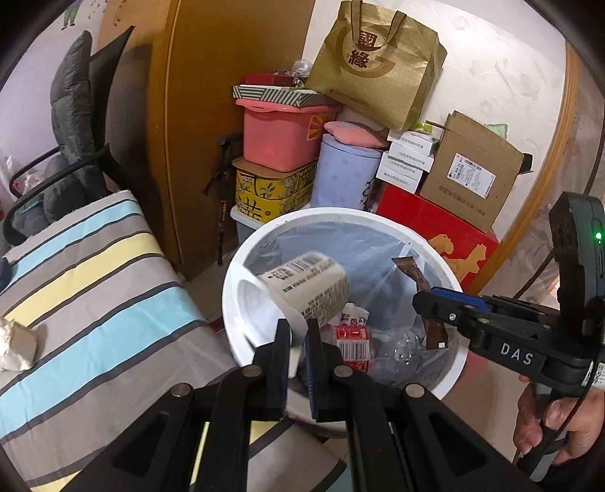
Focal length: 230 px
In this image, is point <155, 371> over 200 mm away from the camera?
no

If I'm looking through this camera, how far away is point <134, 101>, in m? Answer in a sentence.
The distance between the lens and point <134, 101> is 0.384 m.

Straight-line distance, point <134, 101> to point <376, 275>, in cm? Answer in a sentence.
Going straight from point <134, 101> to point <376, 275> covers 71.7 cm.

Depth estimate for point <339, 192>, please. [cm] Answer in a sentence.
Point <339, 192> is at a depth of 66.0 cm.

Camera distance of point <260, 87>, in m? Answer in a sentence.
From where the picture was taken, point <260, 87> is about 0.466 m away.

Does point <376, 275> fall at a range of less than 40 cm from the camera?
yes

